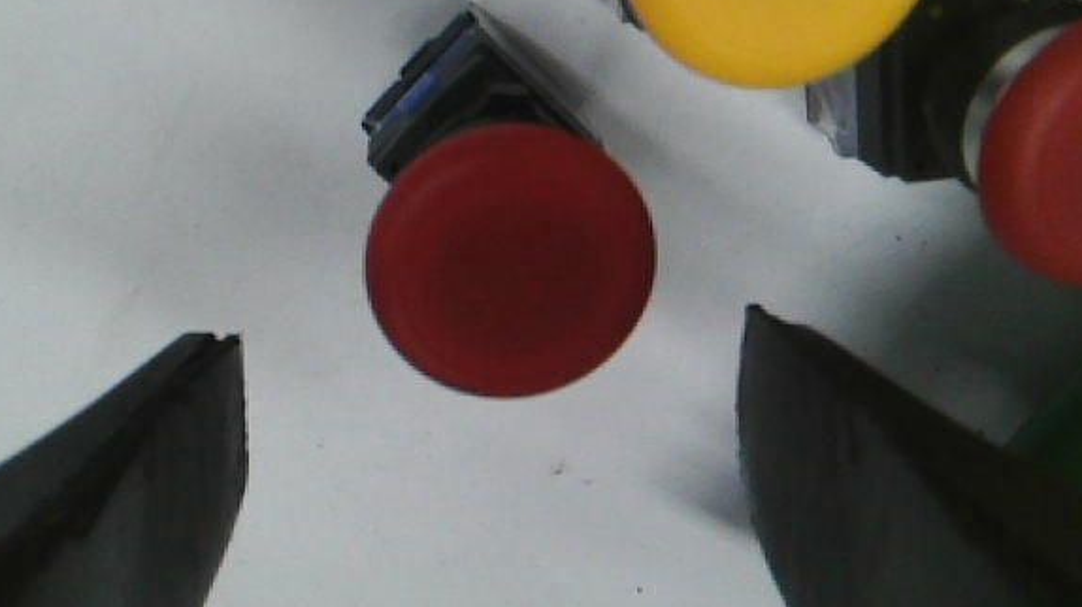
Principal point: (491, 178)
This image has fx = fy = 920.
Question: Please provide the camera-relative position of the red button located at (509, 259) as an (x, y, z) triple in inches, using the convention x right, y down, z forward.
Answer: [0.1, 0.4, 4.7]

